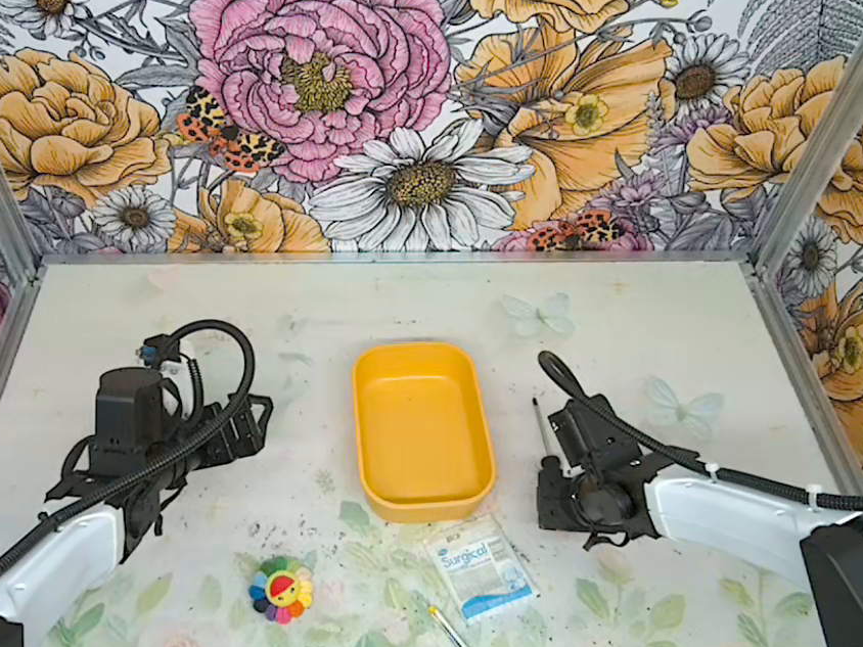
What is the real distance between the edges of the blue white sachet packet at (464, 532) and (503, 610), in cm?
9.8
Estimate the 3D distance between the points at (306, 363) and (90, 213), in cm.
43.0
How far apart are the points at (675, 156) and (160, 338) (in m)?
0.793
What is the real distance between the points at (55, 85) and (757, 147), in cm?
98.7
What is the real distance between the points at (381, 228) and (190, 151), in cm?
31.8
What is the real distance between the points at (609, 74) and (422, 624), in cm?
73.7
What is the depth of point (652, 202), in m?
1.212
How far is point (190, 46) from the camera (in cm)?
100.2
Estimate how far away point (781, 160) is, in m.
1.148
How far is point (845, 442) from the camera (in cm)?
108.4
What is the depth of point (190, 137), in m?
1.106
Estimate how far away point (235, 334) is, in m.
0.744
